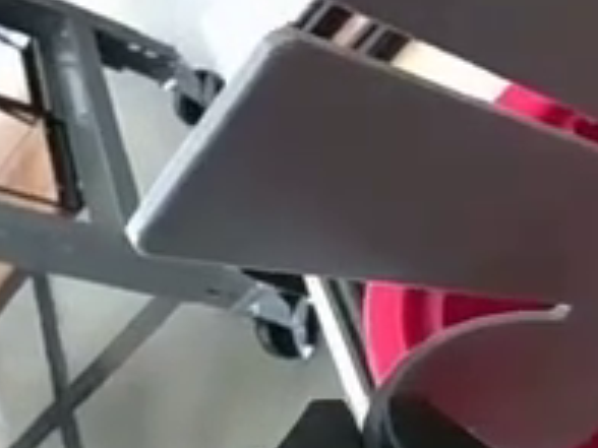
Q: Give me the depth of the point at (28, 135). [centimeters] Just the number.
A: 167.0
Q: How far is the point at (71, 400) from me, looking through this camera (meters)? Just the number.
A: 2.281
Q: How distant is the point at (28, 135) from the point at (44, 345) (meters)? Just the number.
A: 0.910
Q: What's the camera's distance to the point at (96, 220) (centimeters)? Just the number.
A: 153.9
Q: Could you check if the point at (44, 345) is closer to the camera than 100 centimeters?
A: nope
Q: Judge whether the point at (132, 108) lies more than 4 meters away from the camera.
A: nope
